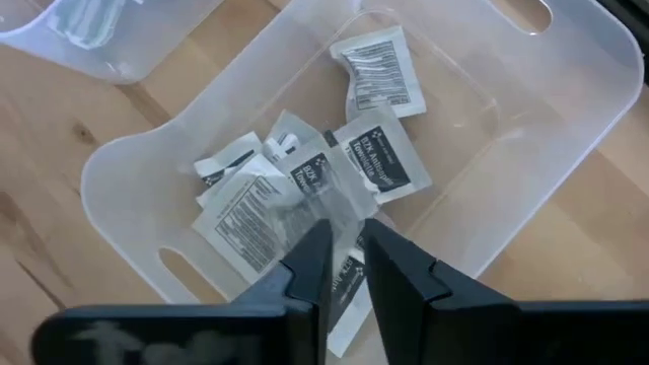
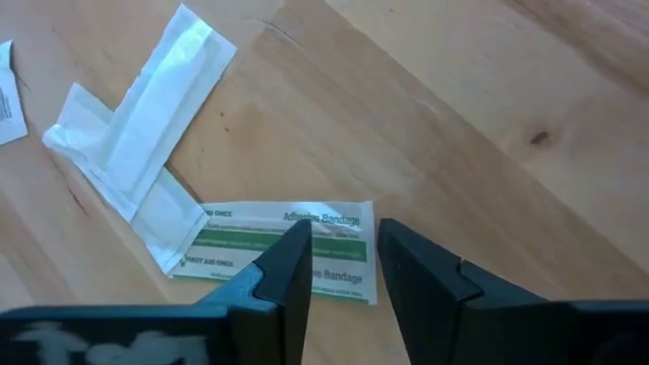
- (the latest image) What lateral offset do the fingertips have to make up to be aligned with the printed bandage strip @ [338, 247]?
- left 0.5 cm
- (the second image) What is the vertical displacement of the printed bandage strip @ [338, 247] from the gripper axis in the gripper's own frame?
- down 0.6 cm
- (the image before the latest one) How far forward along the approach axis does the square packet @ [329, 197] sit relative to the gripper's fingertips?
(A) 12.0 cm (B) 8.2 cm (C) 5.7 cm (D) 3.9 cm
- C
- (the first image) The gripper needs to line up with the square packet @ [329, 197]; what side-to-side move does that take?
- left 0.7 cm
